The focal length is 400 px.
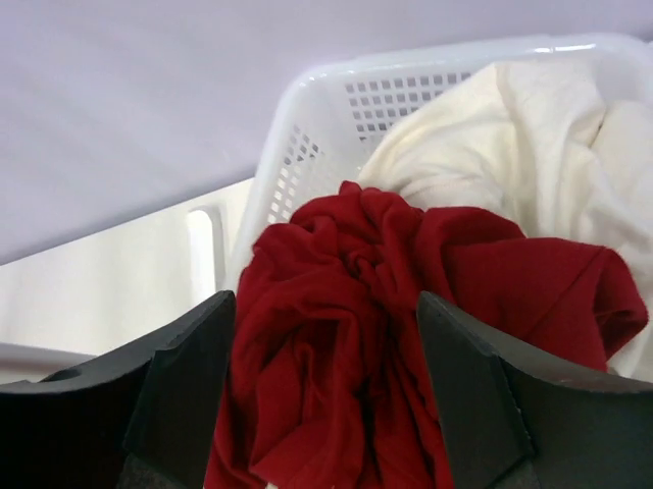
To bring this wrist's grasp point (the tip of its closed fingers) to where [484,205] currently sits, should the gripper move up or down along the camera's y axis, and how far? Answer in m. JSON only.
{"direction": "up", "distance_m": 0.042}

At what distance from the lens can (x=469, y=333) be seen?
99mm

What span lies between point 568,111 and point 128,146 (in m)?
0.372

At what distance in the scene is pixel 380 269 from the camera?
0.651ft

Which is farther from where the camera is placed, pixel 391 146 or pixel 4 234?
pixel 4 234

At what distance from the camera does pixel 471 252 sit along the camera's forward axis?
6.96 inches

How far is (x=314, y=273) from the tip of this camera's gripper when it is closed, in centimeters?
5.6

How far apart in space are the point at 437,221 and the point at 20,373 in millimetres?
229

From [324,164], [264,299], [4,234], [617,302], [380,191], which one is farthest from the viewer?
[4,234]

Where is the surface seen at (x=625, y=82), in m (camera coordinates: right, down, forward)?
(0.185, -0.105, 0.247)

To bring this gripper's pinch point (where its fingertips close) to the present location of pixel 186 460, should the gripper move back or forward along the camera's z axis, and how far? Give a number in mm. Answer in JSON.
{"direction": "back", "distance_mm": 51}

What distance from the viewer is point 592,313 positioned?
0.495 feet

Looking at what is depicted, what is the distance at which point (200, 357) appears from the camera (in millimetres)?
109

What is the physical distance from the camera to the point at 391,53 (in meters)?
0.315

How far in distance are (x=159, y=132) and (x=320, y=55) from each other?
0.562ft

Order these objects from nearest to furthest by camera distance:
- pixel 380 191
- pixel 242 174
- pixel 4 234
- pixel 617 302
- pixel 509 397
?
1. pixel 509 397
2. pixel 617 302
3. pixel 380 191
4. pixel 242 174
5. pixel 4 234

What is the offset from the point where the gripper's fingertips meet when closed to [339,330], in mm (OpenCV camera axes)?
(6, 20, 45)

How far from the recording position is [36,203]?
0.448 meters

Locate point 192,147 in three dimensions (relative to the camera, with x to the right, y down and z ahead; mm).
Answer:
(-140, -103, 404)

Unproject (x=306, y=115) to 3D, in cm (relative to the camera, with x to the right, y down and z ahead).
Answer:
(-2.0, -11.3, 33.7)

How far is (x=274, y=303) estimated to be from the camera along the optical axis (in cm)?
19.6

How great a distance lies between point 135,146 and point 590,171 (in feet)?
1.249

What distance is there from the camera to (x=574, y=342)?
0.504 feet

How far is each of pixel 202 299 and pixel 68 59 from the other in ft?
0.738

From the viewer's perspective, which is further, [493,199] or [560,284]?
[493,199]
